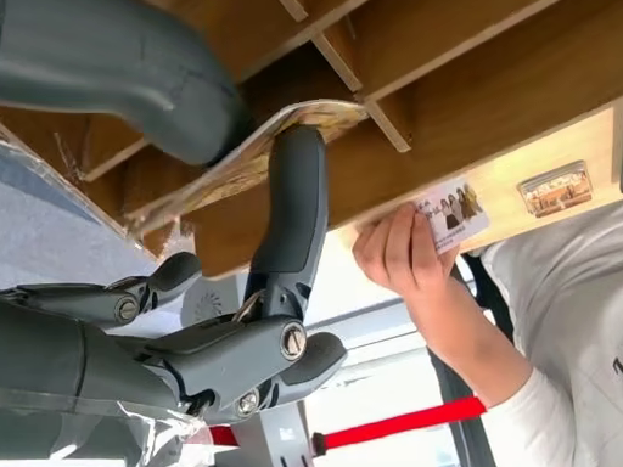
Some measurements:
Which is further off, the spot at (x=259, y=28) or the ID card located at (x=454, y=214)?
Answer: The ID card located at (x=454, y=214), I'd say.
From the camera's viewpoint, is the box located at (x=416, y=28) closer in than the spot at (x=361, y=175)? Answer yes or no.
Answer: yes
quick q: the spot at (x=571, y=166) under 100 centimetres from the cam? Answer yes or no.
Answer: yes
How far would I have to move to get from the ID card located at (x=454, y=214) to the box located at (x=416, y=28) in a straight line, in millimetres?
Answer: 340 millimetres
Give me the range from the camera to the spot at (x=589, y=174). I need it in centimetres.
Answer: Depth: 52.3 centimetres.
